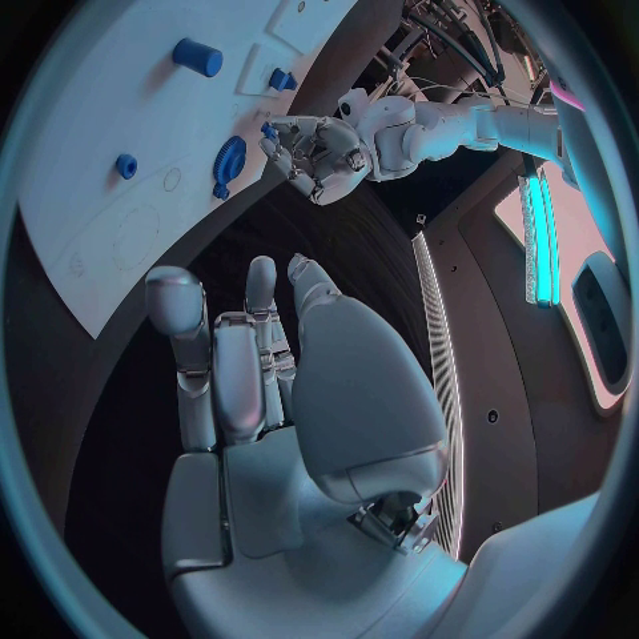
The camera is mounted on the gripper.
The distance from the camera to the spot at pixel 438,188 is 226.0 centimetres.
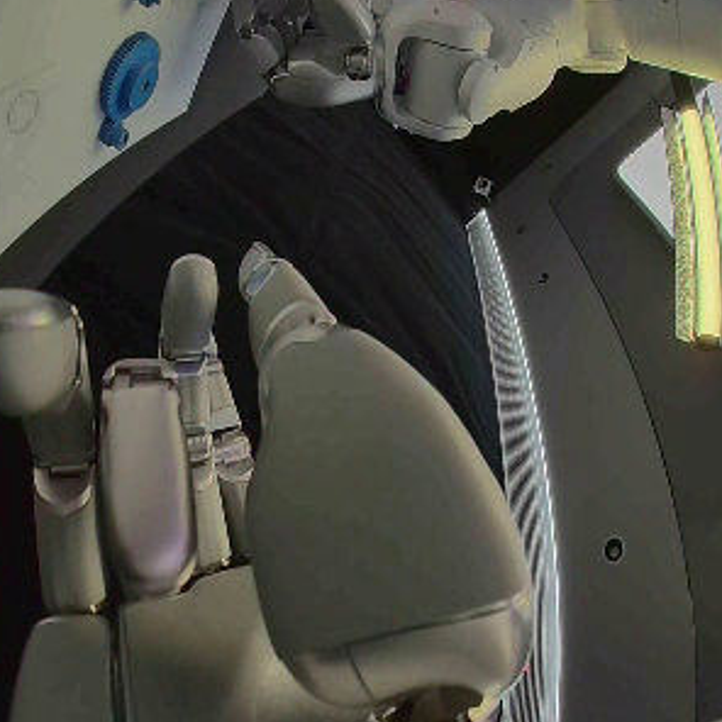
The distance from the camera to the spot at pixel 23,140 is 10.8 centimetres.
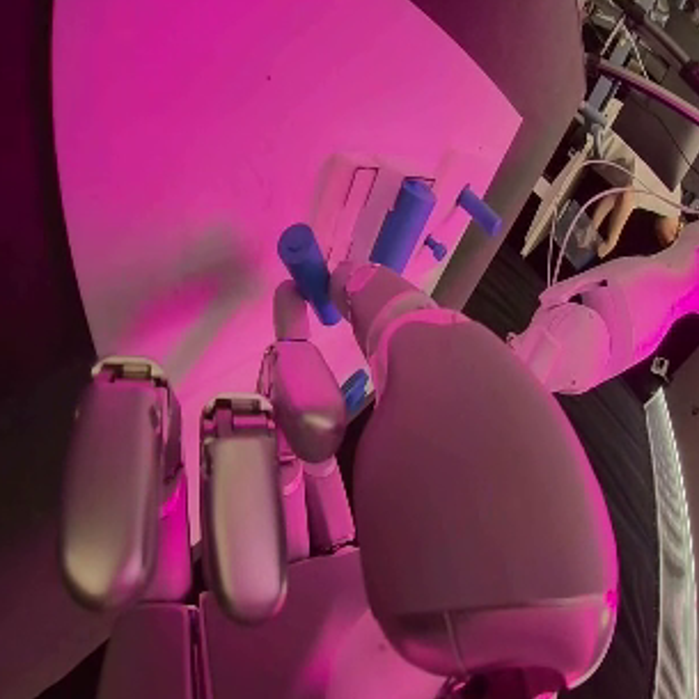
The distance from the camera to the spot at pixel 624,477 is 144.7 centimetres.
